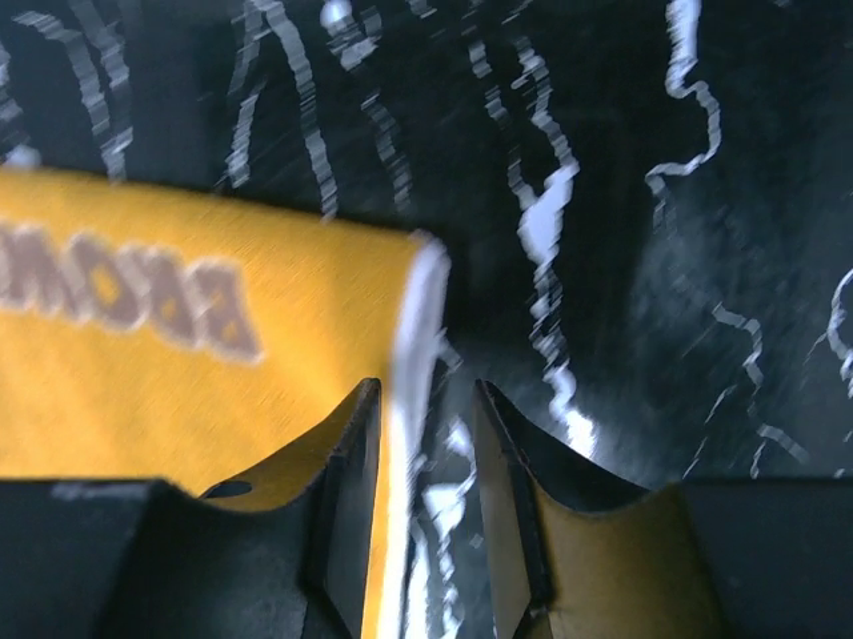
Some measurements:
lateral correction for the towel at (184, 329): left
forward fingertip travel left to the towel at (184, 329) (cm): 3.5
